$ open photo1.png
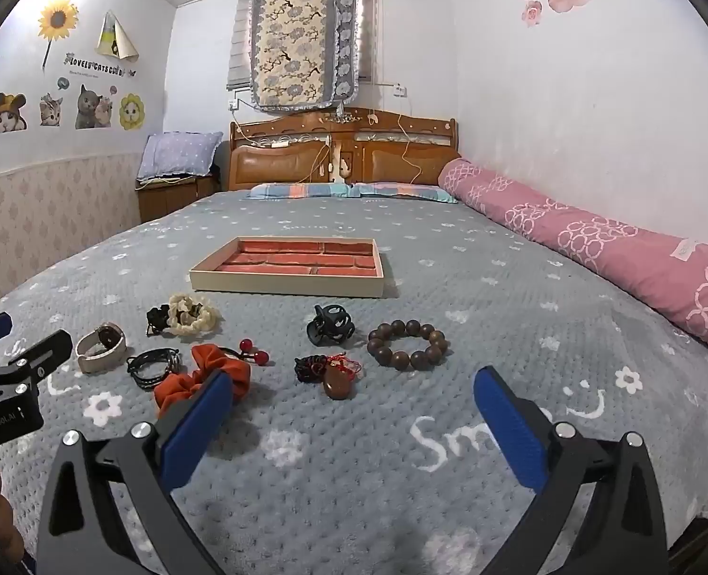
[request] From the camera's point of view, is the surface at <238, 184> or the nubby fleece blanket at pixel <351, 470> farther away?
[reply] surface at <238, 184>
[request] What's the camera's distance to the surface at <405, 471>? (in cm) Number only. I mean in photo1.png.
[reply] 18.0
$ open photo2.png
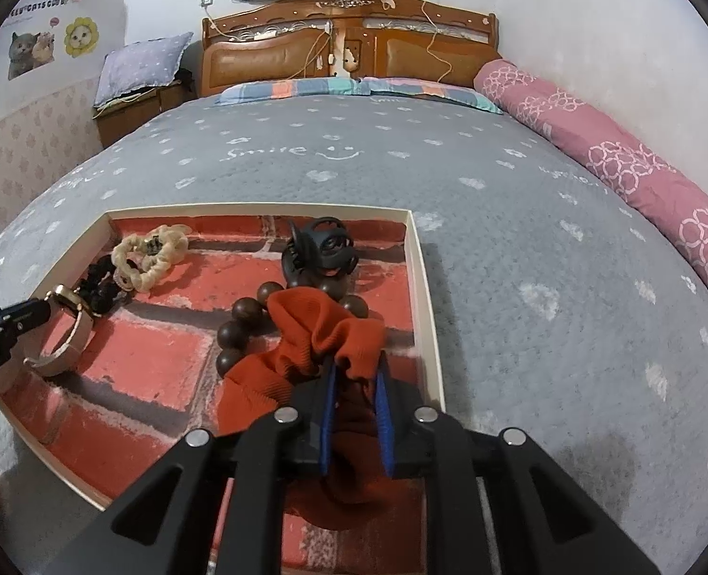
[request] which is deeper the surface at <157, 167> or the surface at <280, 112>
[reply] surface at <280, 112>
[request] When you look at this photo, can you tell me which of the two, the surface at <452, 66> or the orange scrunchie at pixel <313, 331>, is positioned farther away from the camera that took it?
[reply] surface at <452, 66>
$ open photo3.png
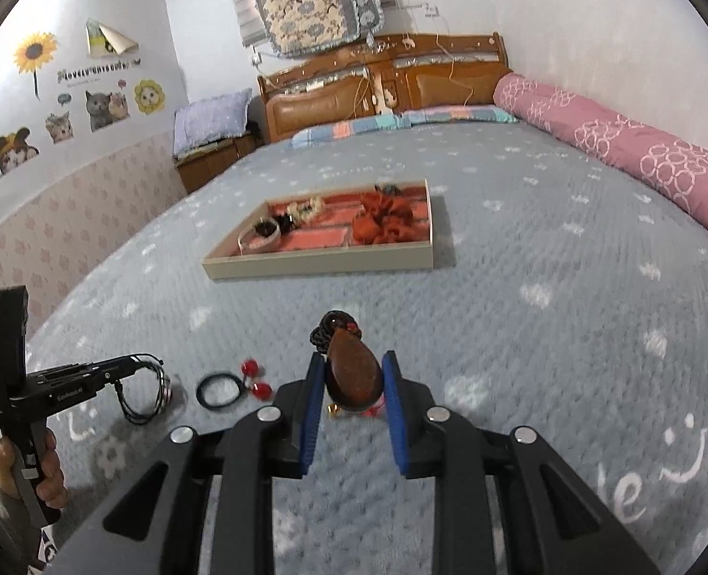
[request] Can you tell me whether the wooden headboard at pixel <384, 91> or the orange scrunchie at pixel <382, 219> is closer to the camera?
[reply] orange scrunchie
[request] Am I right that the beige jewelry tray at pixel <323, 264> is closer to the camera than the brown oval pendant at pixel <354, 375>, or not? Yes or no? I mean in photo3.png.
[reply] No.
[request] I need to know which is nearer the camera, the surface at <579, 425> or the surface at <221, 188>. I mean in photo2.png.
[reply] surface at <579, 425>
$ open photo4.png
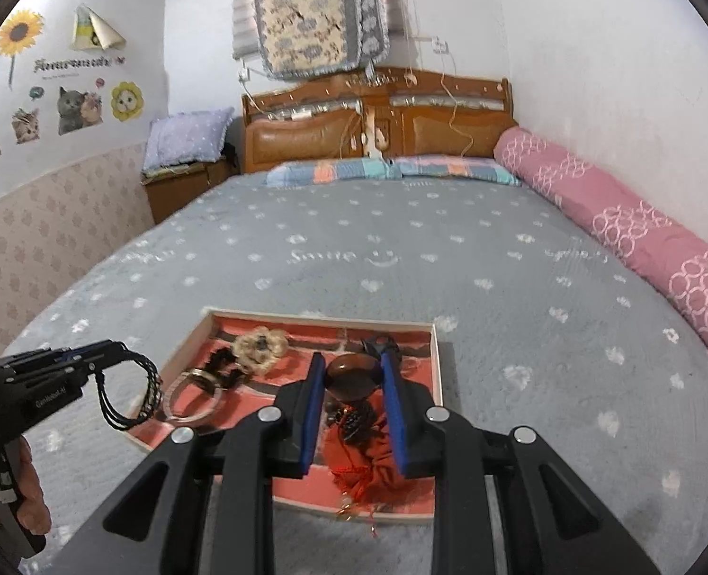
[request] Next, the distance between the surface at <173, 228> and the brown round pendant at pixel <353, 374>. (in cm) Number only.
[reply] 105.6
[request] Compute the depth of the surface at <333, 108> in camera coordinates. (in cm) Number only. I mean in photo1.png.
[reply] 191.4
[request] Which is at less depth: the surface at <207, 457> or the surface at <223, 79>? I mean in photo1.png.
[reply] surface at <207, 457>
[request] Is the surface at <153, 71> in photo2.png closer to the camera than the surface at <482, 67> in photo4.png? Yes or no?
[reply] Yes.
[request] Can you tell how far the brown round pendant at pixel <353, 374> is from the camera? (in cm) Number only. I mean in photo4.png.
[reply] 11.6
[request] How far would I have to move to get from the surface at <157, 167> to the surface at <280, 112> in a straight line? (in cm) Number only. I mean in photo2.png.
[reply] 44.6
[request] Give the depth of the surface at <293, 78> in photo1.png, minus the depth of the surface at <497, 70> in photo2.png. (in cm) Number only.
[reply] 75.8
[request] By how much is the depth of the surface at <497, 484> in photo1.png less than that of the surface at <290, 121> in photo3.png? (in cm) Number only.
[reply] 162.0
